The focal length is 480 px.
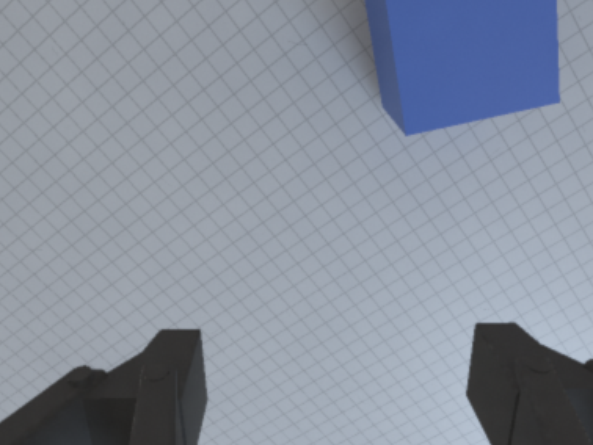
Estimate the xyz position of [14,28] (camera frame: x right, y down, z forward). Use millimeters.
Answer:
(-111, -76, 182)

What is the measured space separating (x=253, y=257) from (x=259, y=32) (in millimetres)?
100

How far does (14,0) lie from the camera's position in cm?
17.8

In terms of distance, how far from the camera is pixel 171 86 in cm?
19.1

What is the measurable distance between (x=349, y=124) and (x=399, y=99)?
50 mm

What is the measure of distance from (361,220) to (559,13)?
11.2 cm

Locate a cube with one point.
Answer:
(466, 36)

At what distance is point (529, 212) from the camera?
0.213 m

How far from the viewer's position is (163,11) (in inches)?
7.06

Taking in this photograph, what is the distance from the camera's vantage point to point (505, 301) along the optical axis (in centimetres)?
23.3

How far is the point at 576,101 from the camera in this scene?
0.632 ft

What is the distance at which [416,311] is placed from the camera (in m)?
0.236

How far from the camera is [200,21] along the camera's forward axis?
18.1 cm

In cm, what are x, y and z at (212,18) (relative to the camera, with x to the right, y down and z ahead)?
(-3.3, -7.9, 18.0)

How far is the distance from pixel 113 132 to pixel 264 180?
0.067 m
